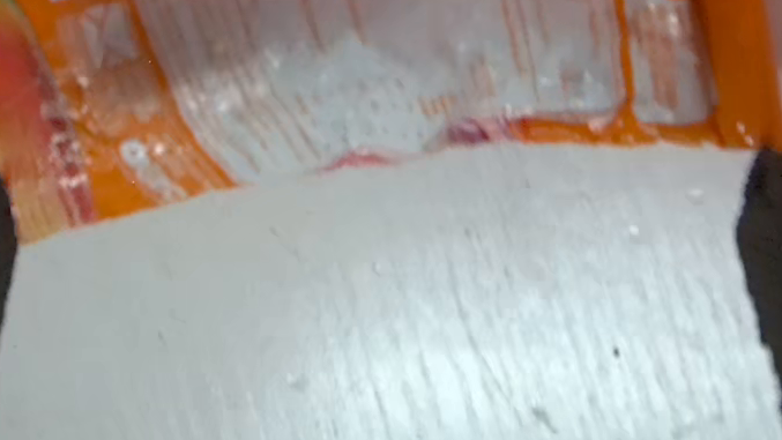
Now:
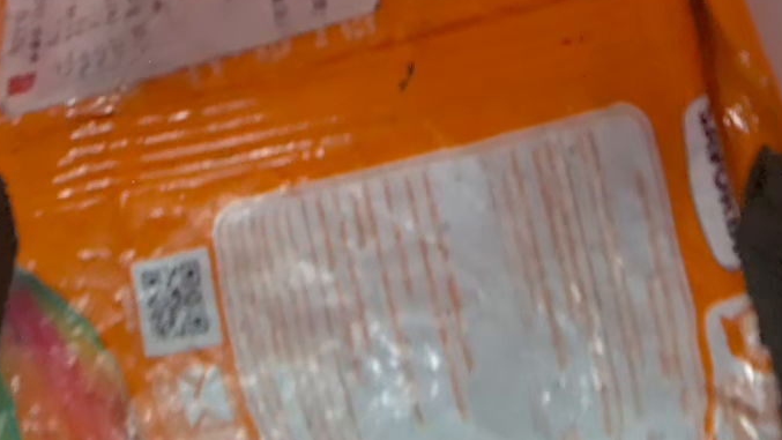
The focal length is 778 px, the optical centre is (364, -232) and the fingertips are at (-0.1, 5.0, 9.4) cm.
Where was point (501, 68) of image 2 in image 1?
out of view
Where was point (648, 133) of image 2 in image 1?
out of view
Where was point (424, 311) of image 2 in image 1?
out of view
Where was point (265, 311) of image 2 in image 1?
out of view
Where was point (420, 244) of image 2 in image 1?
out of view
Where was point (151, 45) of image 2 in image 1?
out of view
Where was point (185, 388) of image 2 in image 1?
[89, 28]
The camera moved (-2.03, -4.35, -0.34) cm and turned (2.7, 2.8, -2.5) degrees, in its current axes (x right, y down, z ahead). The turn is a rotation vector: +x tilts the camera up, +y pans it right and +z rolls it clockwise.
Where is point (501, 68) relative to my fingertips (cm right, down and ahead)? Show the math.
In image 1: out of view, so can't triangulate
Estimated depth ≈ 10.6 cm
Right of the camera ≈ 1.9 cm
Down from the camera ≈ 3.8 cm
From the fingertips = (right, down, depth) - fingertips = (1.9, 3.8, 10.6) - (-0.1, 5.0, 9.4) = (2.0, -1.2, 1.2) cm
If I closed now, would that point be between the fingertips? no
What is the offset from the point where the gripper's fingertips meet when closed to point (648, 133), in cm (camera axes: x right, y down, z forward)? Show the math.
In image 1: out of view, so can't triangulate
Estimated depth ≈ 10.5 cm
Right of the camera ≈ 3.9 cm
Down from the camera ≈ 4.6 cm
From the fingertips = (right, down, depth) - fingertips = (3.9, 4.6, 10.5) - (-0.1, 5.0, 9.4) = (4.0, -0.4, 1.1) cm
If I closed now, would that point be between the fingertips? maybe
